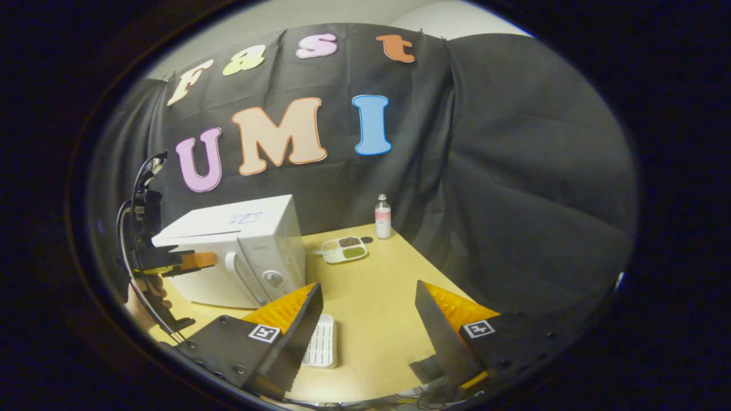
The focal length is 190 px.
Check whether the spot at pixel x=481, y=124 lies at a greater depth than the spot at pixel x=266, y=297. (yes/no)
Yes.

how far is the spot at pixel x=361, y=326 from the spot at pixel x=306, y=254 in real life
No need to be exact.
39 centimeters.

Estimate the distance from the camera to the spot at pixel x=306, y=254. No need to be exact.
64 centimeters.

